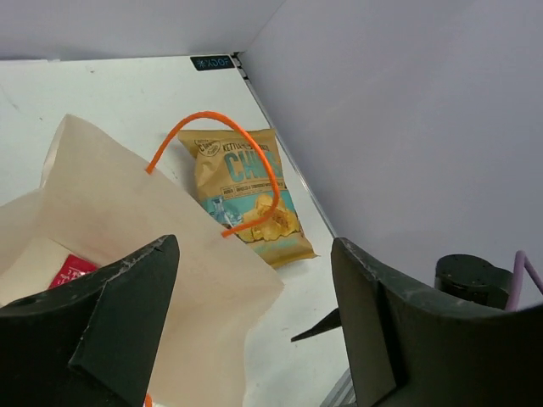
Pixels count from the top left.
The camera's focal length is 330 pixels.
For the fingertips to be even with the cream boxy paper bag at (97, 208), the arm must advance 10 centimeters.
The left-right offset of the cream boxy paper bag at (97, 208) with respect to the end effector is 14 centimeters to the left.
